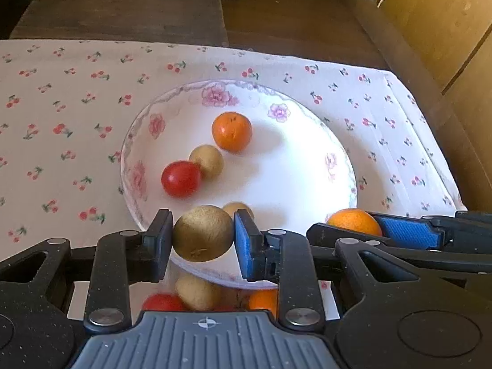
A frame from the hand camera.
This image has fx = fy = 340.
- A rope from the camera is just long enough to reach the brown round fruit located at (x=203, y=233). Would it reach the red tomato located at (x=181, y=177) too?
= no
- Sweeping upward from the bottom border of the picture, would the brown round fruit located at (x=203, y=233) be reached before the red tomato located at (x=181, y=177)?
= yes
